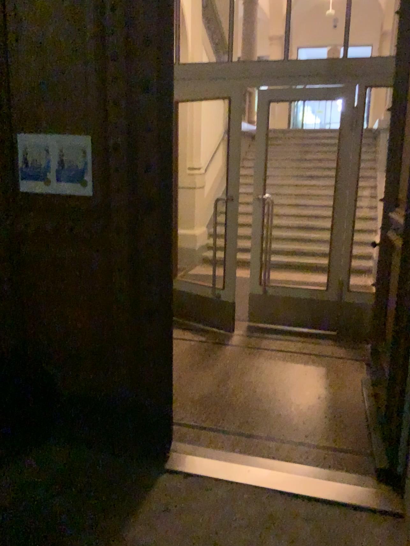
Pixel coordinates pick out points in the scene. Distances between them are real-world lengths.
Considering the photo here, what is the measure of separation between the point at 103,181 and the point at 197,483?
1.58 meters

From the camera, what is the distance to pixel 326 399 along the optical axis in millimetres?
3517

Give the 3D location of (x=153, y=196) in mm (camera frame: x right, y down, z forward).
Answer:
(-250, -377, 2507)

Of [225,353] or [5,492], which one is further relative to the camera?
[225,353]

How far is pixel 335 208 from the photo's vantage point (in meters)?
4.59

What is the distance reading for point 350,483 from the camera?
2.56 meters

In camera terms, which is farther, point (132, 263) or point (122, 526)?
point (132, 263)

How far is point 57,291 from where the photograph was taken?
2808 millimetres

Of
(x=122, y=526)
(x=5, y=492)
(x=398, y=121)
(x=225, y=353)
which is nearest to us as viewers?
(x=122, y=526)

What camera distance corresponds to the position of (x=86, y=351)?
112 inches

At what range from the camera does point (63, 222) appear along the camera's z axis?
8.88 feet

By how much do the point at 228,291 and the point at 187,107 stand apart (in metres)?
1.76

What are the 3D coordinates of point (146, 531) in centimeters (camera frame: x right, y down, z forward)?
(-25, 113, 223)

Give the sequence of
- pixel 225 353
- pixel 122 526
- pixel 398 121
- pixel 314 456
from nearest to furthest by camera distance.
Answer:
pixel 122 526 < pixel 314 456 < pixel 398 121 < pixel 225 353

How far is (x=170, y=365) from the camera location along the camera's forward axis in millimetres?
2985

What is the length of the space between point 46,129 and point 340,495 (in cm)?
234

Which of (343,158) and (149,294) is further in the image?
(343,158)

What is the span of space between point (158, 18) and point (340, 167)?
2.58 meters

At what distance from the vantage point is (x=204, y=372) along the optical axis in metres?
3.91

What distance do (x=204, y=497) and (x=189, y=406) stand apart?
949 mm

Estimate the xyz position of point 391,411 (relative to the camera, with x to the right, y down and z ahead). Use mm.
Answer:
(936, 698, 2579)

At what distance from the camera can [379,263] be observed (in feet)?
10.2

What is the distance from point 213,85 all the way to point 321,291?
2.12m
